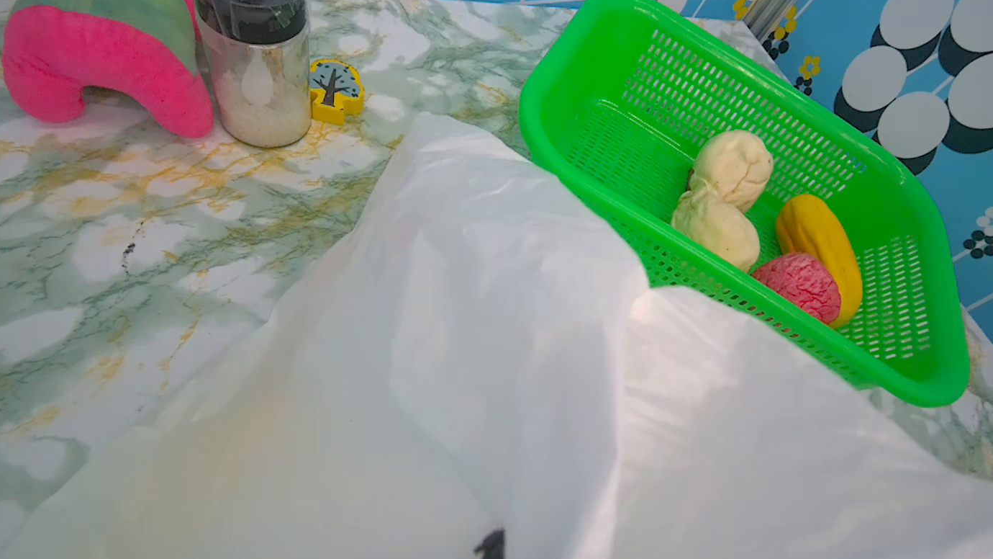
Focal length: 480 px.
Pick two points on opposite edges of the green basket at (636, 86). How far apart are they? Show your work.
Physical size: about 37.8 cm
Edge pixels: (538, 66), (967, 344)
Size in the image = sqrt((967 - 538)^2 + (344 - 66)^2) = 511 px
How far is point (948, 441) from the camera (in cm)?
45.2
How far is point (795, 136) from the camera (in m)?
0.486
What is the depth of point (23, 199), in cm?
29.3
